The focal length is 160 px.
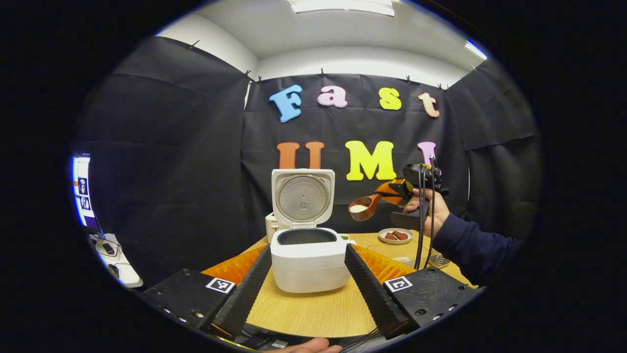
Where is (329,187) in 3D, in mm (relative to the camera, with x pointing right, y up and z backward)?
(59, -29, -552)

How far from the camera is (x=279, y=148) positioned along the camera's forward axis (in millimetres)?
1004

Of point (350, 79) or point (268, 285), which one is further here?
point (350, 79)

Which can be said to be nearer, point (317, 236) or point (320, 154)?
point (317, 236)

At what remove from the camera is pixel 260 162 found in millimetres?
1003

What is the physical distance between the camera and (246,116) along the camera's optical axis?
39.61 inches

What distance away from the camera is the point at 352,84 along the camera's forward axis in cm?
96.6

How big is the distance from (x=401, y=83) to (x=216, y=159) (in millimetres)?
1526

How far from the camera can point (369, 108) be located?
0.945 meters

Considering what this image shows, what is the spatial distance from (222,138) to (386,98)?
1.192 meters

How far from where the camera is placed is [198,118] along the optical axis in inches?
25.66

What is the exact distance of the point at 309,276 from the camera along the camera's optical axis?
12.12 inches

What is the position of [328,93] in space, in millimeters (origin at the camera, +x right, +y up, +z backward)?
(115, 725, -988)

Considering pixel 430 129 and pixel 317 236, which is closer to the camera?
pixel 317 236

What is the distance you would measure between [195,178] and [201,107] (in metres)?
0.487

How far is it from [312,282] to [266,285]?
167 millimetres

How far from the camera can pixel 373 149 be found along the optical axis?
0.940 m
